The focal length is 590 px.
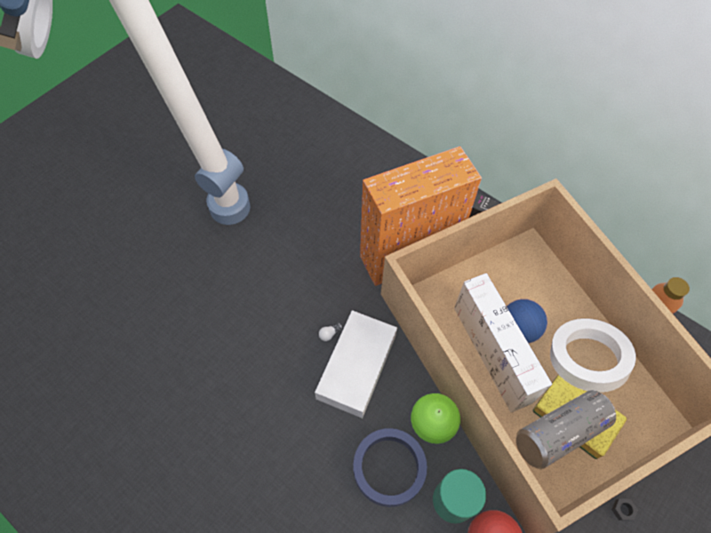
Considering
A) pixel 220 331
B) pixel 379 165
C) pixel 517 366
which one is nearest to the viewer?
pixel 517 366

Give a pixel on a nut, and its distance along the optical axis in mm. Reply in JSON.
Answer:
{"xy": [630, 507], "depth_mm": 774}

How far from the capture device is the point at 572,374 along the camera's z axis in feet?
2.653

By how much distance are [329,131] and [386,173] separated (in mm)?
342

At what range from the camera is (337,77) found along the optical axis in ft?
5.006

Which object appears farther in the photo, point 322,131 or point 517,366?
point 322,131

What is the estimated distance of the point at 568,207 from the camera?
0.881 m

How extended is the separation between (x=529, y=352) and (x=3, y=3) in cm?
80.8

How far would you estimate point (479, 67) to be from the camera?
1.189 metres

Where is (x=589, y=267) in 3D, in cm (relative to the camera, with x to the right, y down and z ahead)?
(35.8, 0.2, 89.5)

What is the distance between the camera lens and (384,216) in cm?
76.5

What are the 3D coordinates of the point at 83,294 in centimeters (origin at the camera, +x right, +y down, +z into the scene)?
(-42.9, 4.4, 92.5)

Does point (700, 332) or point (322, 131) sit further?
point (322, 131)

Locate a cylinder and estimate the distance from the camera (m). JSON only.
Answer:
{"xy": [459, 496], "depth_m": 0.717}

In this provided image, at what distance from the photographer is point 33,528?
761mm

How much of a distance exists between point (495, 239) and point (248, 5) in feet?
6.702

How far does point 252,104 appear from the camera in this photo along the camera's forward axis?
1124 mm

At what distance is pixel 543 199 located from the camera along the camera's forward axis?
910 mm

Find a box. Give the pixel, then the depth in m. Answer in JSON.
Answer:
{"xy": [355, 364], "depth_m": 0.837}

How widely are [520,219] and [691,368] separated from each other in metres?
0.319
